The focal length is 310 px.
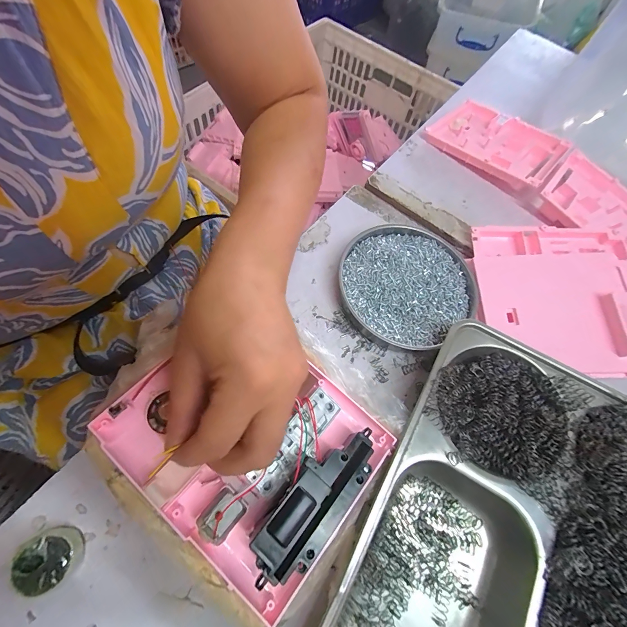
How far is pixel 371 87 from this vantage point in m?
1.12

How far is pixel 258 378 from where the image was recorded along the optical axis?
154 millimetres

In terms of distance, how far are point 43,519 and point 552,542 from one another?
0.34m

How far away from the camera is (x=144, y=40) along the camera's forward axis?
0.578 ft

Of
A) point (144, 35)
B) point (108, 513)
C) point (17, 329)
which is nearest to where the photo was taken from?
point (144, 35)

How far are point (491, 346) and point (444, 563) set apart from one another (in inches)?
6.43

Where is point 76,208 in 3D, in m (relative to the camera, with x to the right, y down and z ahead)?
(-0.138, -0.062, 0.182)

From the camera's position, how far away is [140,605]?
0.20 metres

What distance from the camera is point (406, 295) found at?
31.0cm

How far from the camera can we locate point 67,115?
0.16 metres

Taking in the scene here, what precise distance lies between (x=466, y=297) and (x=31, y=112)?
0.34 meters

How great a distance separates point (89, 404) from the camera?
0.28 metres

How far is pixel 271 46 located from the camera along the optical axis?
252 mm

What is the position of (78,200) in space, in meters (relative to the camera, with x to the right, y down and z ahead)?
(-0.136, -0.066, 0.181)

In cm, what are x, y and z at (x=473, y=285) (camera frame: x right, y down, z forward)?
(16.0, -2.8, 31.2)

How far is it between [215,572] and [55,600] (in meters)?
0.11

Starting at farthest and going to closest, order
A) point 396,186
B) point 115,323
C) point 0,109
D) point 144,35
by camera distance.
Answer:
point 396,186
point 115,323
point 144,35
point 0,109

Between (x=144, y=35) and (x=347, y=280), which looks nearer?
(x=144, y=35)

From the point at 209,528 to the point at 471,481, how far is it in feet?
0.58

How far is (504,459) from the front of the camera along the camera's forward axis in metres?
0.23

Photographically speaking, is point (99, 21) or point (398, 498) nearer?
point (99, 21)

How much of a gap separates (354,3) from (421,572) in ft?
8.78

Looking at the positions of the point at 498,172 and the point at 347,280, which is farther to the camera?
the point at 498,172
